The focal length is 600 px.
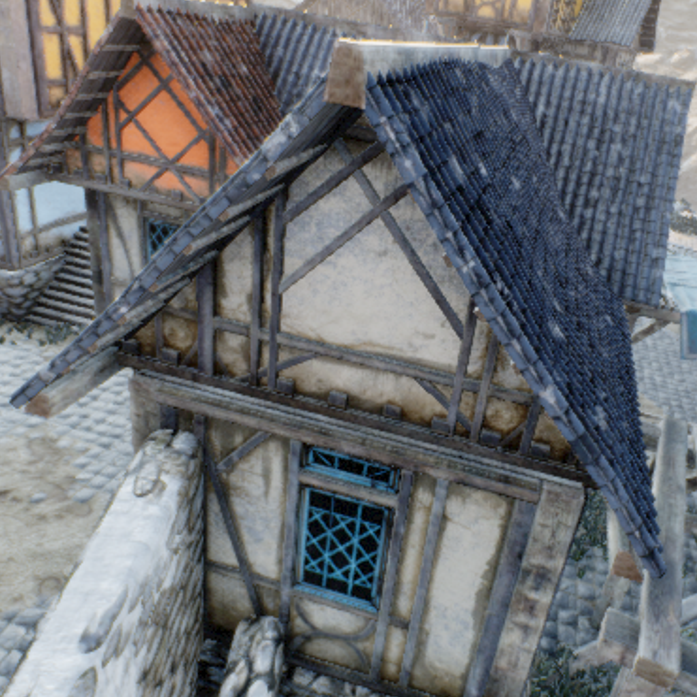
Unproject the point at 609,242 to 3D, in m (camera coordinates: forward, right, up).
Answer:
(8.55, 3.98, 1.62)

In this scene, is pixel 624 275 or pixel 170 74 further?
pixel 170 74

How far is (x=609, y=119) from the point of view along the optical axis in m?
8.95

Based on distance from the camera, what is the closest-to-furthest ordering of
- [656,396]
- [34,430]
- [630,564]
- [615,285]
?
[630,564] < [615,285] < [34,430] < [656,396]

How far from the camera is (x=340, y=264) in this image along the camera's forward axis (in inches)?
187

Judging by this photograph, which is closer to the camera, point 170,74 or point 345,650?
point 345,650

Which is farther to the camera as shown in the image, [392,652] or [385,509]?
[392,652]

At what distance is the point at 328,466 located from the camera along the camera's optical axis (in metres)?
5.44

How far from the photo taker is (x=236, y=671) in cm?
606

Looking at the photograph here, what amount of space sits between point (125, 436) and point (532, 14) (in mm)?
16185

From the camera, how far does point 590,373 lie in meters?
4.78

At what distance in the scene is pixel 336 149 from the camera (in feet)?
14.1

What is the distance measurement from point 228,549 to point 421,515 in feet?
6.86

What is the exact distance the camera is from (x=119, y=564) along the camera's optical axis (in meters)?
4.57

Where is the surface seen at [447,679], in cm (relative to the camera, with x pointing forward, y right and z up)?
(616, 103, -325)

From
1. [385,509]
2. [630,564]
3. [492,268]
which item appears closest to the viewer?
[492,268]

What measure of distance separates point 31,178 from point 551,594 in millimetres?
9913

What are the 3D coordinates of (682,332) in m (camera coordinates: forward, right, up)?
(9.15, 5.51, 0.26)

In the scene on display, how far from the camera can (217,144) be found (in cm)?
945

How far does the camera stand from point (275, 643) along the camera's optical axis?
6309 millimetres

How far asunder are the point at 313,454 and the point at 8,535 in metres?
5.24

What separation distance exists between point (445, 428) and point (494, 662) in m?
2.52

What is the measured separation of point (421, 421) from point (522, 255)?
1.65 metres
